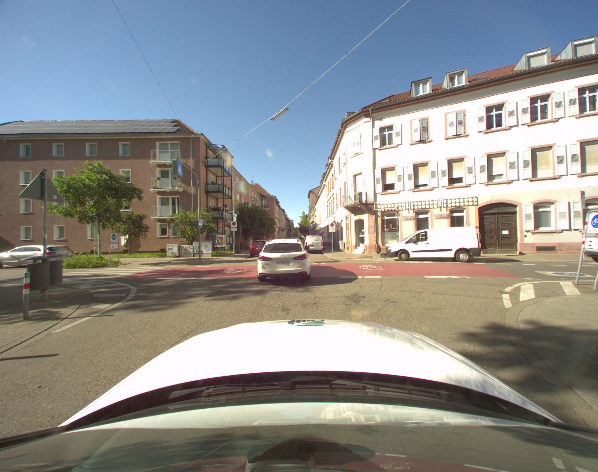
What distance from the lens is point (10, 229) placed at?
22728 millimetres

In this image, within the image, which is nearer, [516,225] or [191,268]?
[191,268]

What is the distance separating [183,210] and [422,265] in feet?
62.1

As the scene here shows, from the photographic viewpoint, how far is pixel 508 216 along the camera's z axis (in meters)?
15.8

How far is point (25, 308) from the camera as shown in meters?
4.96

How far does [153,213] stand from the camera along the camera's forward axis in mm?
22821

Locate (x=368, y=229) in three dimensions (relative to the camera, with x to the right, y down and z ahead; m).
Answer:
(5.55, -0.44, 19.14)

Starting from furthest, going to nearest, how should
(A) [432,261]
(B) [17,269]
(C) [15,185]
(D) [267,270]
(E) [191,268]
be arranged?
(C) [15,185], (B) [17,269], (A) [432,261], (E) [191,268], (D) [267,270]

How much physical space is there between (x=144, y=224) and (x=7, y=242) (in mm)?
15091

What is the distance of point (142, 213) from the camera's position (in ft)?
68.0

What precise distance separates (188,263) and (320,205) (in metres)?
37.1

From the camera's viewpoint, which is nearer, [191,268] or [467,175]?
[191,268]

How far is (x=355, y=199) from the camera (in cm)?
2038

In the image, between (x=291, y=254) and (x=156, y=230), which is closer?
(x=291, y=254)

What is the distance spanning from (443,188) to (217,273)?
668 inches

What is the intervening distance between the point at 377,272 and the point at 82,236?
29036mm

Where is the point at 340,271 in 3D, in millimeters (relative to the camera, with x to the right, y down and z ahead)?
(1550, 1523, 9336)

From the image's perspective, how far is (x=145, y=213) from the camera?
22.9 m

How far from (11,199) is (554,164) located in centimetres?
4690

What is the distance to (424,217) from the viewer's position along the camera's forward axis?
17.8 metres

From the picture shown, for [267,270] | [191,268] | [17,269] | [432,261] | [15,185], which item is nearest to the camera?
[267,270]

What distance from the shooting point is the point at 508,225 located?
15.8 metres

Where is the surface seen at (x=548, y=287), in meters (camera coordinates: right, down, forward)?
(6.83, 1.47, 6.24)
